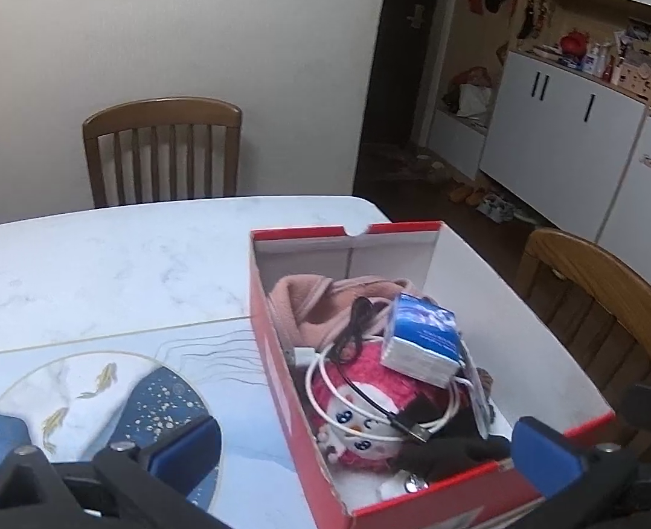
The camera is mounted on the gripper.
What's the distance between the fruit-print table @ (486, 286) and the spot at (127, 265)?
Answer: Can't see any fruit-print table
red plush toy visible?
Answer: Yes
How far does the camera sit from the spot at (421, 507)?
Answer: ~21.7 centimeters
Figure out whether the spot at (231, 411) or the spot at (274, 40) is nearer the camera.
Answer: The spot at (231, 411)
Let me know whether the round blue fish-pattern mat @ (95, 416) is farther from the camera than 20 centimeters.
Answer: Yes
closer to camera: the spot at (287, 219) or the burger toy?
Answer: No burger toy in this image
Where in the image can you see the table?
Answer: (76, 278)
